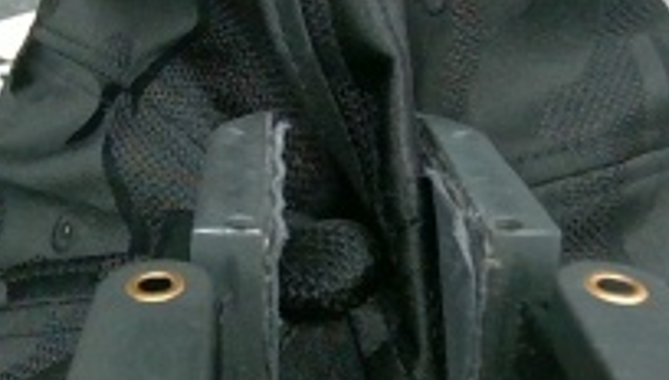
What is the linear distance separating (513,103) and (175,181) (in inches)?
2.64

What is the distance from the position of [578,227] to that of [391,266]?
0.131ft

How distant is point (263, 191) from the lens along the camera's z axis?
0.289ft

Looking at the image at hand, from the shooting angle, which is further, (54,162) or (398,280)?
(54,162)

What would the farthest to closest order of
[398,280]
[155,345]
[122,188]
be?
[122,188] → [398,280] → [155,345]

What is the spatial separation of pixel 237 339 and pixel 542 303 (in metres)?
0.034

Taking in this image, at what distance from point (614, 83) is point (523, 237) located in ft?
0.270

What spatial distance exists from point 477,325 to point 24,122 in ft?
0.358

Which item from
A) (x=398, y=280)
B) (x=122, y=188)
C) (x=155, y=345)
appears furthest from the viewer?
(x=122, y=188)

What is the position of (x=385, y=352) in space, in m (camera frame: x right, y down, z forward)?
(0.008, 0.025, 0.114)

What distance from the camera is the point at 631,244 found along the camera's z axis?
13.5 cm

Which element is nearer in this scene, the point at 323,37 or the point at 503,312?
the point at 503,312

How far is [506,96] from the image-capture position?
0.142 m

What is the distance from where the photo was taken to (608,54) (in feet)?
0.497

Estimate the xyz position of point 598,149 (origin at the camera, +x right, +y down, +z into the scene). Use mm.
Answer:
(50, -8, 141)

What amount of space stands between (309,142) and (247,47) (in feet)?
0.070

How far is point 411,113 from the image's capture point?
0.380 ft

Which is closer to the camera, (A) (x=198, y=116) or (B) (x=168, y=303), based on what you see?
(B) (x=168, y=303)

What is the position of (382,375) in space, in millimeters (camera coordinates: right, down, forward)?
(7, 28, 113)

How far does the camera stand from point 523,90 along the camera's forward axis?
14.3 centimetres

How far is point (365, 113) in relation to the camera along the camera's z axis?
12.2cm

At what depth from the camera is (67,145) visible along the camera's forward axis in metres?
0.143

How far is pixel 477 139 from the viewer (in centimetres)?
10.6
